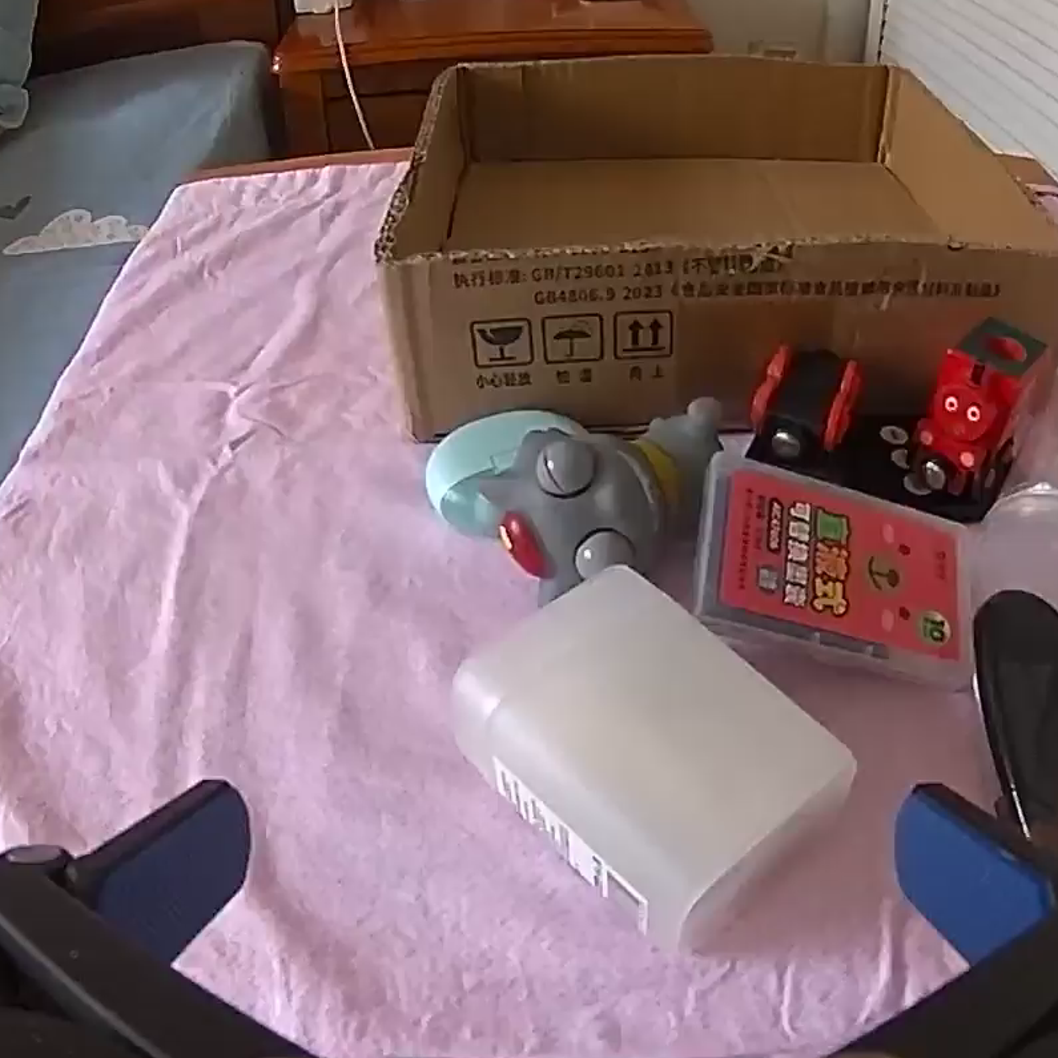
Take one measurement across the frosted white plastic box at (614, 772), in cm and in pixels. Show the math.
Real span ≈ 6.5 cm
Edge pixels: (547, 841), (734, 651)
Span in pixels = √((734 − 547)² + (841 − 651)²) = 267 px
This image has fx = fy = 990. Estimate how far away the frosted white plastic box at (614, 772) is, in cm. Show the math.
Distance = focal length × real span / span in pixels = 990 × 6.5 / 267 = 24.1 cm
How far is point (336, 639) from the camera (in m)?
0.298
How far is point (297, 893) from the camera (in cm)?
23.7
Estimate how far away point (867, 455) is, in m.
0.341
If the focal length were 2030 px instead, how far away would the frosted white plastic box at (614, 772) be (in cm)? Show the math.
Distance = focal length × real span / span in pixels = 2030 × 6.5 / 267 = 49.4 cm
